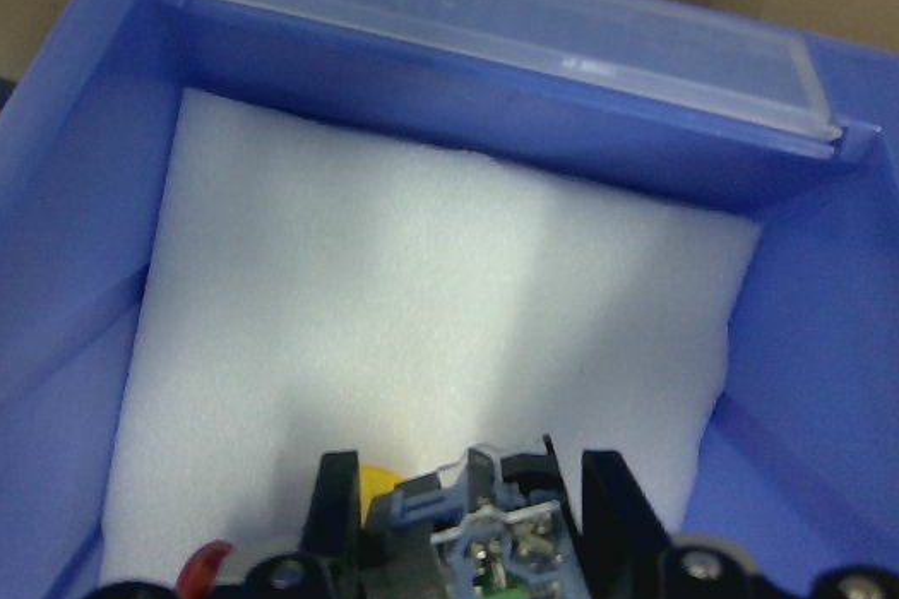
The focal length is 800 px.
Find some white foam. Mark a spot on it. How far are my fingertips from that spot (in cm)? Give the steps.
Where the fingertips would meet: pixel (469, 495), depth ≈ 16.0 cm
White foam: pixel (398, 302), depth ≈ 23.4 cm
Ahead = object depth - fingertip depth = 23.4 - 16.0 = 7.4 cm
Right of the fingertips ≈ -1.6 cm
Down from the fingertips ≈ -3.0 cm
Straight-line distance = sqrt(ahead^2 + right^2 + down^2) = sqrt(7.4^2 + (-1.6)^2 + (-3.0)^2) = 8.1 cm
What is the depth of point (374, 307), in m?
0.233
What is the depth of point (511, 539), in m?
0.124
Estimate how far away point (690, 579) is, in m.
0.106
